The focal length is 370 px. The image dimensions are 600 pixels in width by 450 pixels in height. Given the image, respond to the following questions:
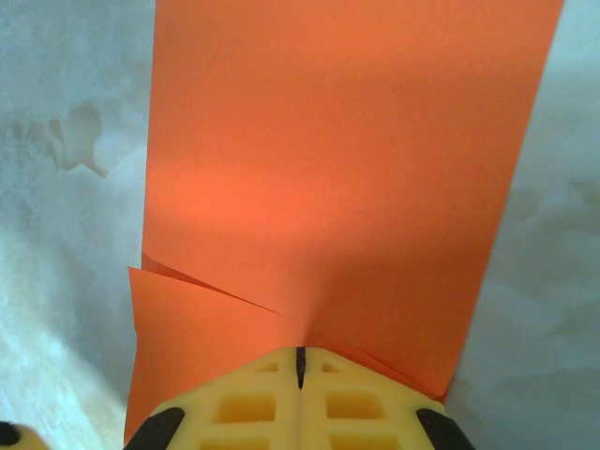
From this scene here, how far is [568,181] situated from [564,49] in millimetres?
22

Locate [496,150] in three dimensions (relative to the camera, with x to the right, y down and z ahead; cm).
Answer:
(3.7, -1.5, 6.9)

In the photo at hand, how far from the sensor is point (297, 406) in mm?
64

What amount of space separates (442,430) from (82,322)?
151mm

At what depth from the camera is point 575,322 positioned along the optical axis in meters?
0.065

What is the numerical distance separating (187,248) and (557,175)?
9.7 cm

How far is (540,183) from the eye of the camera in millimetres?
66

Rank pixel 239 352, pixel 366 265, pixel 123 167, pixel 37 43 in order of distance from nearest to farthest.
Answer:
pixel 366 265 < pixel 239 352 < pixel 123 167 < pixel 37 43

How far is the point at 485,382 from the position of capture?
0.241ft

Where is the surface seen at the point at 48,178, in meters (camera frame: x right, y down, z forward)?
(-0.111, -0.022, 0.160)

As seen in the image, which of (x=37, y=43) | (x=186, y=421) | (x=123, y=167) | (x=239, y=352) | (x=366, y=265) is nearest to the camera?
(x=186, y=421)

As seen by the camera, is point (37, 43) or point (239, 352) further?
point (37, 43)

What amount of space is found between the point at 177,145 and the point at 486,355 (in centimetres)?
10.0

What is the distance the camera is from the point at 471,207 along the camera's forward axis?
0.072 metres

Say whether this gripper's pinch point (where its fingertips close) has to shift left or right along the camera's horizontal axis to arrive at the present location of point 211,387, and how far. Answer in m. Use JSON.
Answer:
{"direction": "left", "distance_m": 0.018}

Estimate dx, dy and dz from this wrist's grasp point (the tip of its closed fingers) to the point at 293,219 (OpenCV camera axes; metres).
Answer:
(-0.002, -0.038, 0.001)

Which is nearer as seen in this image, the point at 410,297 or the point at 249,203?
the point at 410,297

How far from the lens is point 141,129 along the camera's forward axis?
0.405 feet

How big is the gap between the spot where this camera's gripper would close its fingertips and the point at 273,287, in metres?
0.022

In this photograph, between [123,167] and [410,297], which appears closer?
[410,297]

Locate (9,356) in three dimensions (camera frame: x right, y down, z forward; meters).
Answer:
(-0.159, 0.070, 0.199)

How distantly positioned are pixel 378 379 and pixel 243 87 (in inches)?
3.11

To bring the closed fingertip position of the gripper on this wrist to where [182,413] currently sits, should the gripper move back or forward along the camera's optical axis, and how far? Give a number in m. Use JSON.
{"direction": "back", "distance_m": 0.031}

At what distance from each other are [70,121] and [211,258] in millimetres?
91

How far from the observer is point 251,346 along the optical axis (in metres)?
0.105

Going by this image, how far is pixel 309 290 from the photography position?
9.3 centimetres

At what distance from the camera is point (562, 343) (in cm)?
6.6
